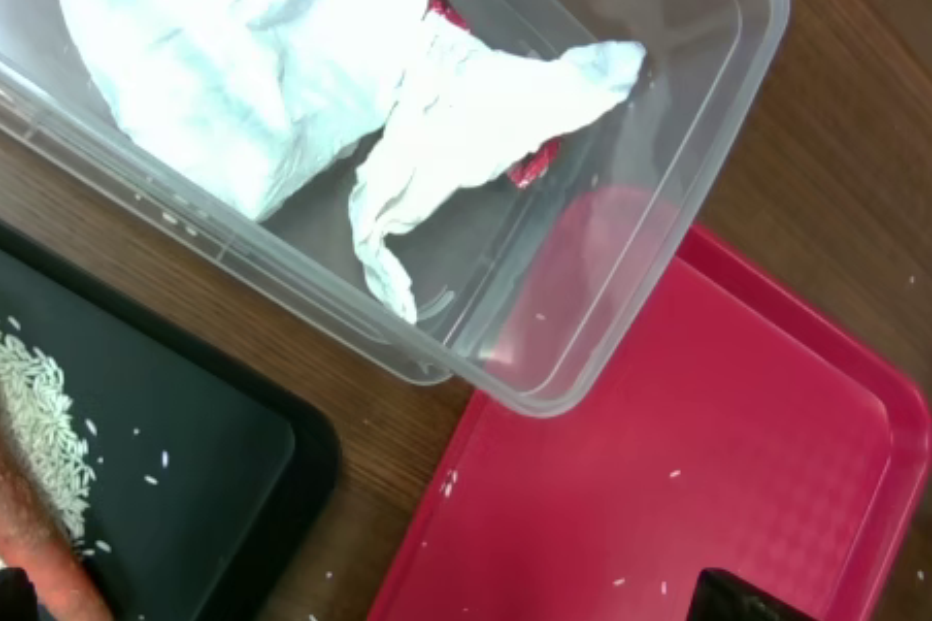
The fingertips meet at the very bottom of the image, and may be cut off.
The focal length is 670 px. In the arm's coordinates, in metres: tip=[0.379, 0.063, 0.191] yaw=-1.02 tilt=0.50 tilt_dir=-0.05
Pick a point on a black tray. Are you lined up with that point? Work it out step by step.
Black tray: at (205, 531)
Spot straight below the gripper: (226, 423)
Error right in the image ≈ -0.009 m
Error up in the image ≈ -0.046 m
Image right, in the arm's axes = (cos(yaw), sin(yaw)) = (cos(-1.02), sin(-1.02)) = (0.523, -0.852)
Image up, in the arm's axes = (-sin(yaw), cos(yaw)) = (0.852, 0.523)
Move = error right × image right + error up × image up = -0.009 × (0.523, -0.852) + (-0.046) × (0.852, 0.523) = (-0.044, -0.016) m
New position = tip + move = (0.379, 0.063) + (-0.044, -0.016) = (0.335, 0.047) m
Distance to move = √((-0.044)² + (-0.016)²) = 0.047 m
Lined up (within 0.02 m)? 0.047 ≥ 0.02, so no
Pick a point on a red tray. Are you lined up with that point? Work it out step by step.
Red tray: at (735, 459)
Spot straight below the gripper: (226, 423)
Error right in the image ≈ 0.280 m
Error up in the image ≈ -0.030 m
Image right, in the arm's axes = (cos(yaw), sin(yaw)) = (cos(-1.02), sin(-1.02)) = (0.523, -0.852)
Image up, in the arm's axes = (-sin(yaw), cos(yaw)) = (0.852, 0.523)
Move = error right × image right + error up × image up = 0.280 × (0.523, -0.852) + (-0.030) × (0.852, 0.523) = (0.121, -0.254) m
New position = tip + move = (0.379, 0.063) + (0.121, -0.254) = (0.500, -0.191) m
Distance to move = √(0.121² + (-0.254)²) = 0.281 m
Lined up (within 0.02 m)? 0.281 ≥ 0.02, so no
